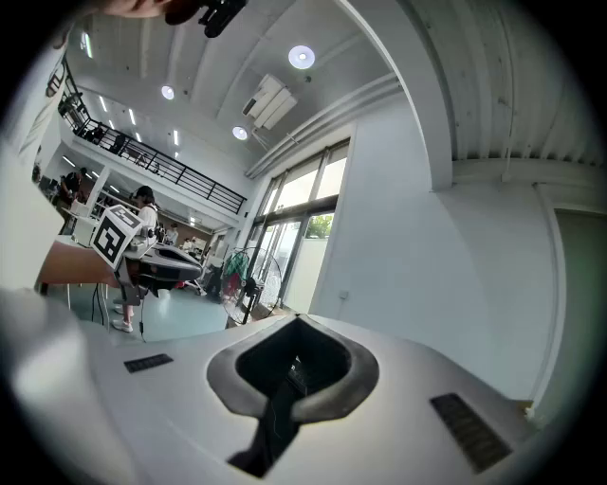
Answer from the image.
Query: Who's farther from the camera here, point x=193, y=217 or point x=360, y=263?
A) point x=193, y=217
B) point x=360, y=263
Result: A)
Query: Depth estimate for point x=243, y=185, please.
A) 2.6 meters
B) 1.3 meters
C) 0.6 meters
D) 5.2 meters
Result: D)
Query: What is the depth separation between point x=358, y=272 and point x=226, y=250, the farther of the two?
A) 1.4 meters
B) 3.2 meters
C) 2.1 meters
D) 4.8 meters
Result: B)
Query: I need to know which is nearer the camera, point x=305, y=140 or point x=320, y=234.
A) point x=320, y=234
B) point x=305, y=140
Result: A)
